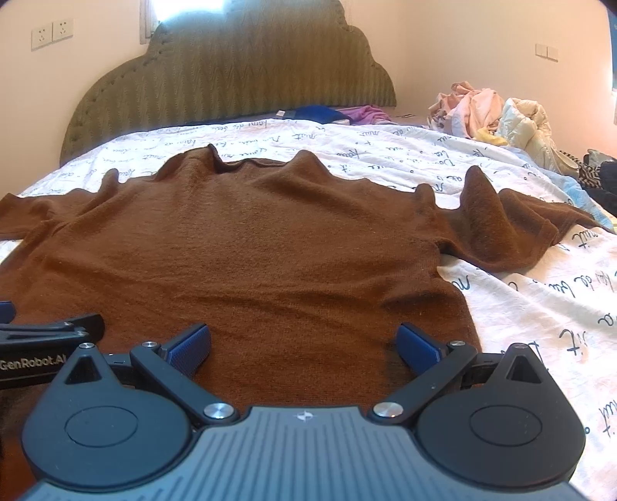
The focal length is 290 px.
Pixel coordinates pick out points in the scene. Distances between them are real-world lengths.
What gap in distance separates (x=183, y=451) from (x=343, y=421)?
0.107ft

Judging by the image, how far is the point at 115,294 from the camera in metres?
0.17

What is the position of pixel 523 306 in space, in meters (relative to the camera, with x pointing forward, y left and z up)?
(0.159, -0.153, -0.033)

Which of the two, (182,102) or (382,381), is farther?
(182,102)

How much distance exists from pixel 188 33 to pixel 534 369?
4.208ft

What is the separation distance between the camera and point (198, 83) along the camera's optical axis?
3.079 feet

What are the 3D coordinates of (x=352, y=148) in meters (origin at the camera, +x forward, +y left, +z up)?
(0.452, -0.078, 0.185)

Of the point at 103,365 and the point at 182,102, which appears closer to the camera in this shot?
the point at 103,365

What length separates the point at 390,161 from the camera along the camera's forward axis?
0.41 meters

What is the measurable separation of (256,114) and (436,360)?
1342 mm

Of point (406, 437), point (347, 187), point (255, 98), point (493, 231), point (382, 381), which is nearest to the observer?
point (406, 437)

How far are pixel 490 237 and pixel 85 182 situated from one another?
21.11 inches

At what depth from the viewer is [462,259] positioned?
0.20 meters

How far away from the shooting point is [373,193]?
30.5 cm

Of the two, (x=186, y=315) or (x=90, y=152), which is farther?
(x=90, y=152)

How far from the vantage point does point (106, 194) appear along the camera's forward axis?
28.6 centimetres

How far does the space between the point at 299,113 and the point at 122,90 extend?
672mm

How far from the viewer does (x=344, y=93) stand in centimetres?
152.2

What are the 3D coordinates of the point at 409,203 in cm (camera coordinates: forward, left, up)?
(29.2, -11.2, 6.0)

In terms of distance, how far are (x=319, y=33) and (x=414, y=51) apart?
0.94m

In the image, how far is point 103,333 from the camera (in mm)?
143

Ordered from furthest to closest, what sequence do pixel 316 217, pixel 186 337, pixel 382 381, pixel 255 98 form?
pixel 255 98 → pixel 316 217 → pixel 382 381 → pixel 186 337

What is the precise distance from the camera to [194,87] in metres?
0.94
